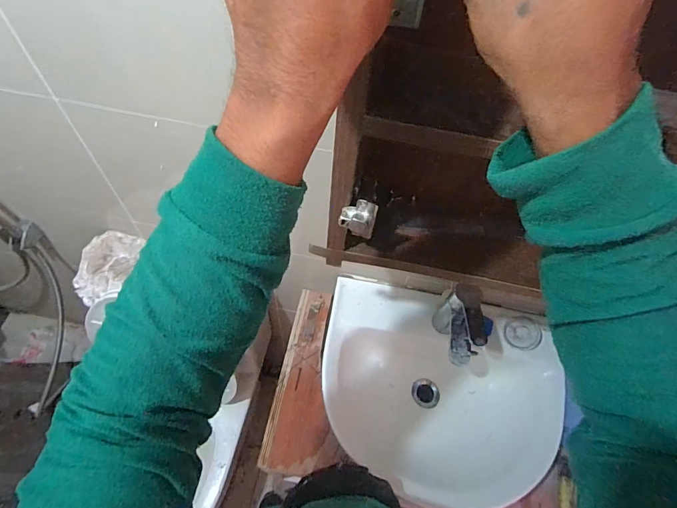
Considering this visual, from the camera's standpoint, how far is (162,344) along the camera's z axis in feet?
0.714

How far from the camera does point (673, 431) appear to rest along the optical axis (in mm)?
217

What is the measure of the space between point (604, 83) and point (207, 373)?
0.255 meters

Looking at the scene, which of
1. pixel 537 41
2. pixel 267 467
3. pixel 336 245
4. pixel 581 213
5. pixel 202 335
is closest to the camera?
pixel 537 41

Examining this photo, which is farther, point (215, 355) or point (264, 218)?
point (215, 355)

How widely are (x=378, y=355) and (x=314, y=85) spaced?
726mm

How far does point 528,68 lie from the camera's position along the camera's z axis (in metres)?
0.168

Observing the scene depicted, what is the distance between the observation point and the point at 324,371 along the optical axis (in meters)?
0.713

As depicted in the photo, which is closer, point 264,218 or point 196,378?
point 264,218

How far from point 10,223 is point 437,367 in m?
0.997

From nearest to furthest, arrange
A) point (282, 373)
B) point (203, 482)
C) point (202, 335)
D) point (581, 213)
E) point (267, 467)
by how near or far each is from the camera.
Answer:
point (581, 213) < point (202, 335) < point (267, 467) < point (282, 373) < point (203, 482)

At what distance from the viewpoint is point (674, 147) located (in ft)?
1.148

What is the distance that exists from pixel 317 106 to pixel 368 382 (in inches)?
27.94

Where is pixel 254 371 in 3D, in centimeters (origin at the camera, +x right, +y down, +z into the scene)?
(-22.5, 31.3, 101.5)

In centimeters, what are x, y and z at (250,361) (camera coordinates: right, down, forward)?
(-23.0, 27.8, 98.8)

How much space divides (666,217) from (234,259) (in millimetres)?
214

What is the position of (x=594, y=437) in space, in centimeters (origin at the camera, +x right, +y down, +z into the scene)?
(17.5, 12.5, 26.0)

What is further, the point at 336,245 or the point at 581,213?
the point at 336,245

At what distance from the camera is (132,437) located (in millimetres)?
216

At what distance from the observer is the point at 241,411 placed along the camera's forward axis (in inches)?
38.83

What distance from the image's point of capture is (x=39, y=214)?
3.175ft

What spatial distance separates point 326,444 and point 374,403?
13.1 cm

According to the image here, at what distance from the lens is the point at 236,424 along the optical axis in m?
0.973
